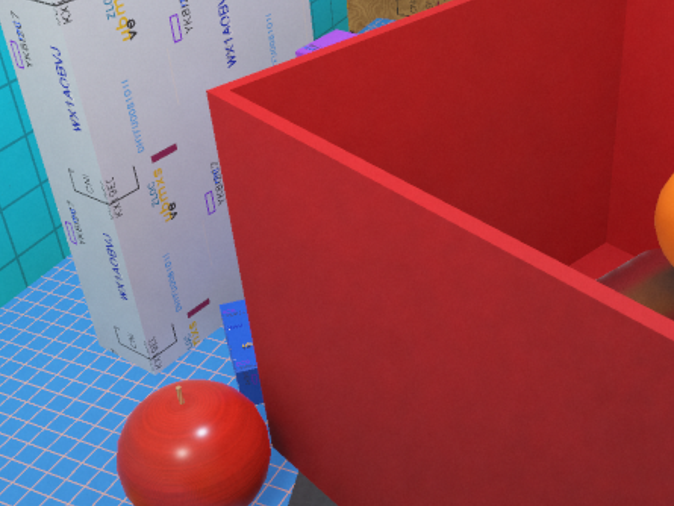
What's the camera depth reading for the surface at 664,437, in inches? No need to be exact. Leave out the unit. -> 11
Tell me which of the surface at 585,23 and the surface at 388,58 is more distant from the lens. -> surface at 585,23
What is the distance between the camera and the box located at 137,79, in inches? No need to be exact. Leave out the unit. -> 21
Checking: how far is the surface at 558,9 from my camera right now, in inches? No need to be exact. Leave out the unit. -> 21
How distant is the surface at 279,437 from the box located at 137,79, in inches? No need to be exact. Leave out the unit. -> 8
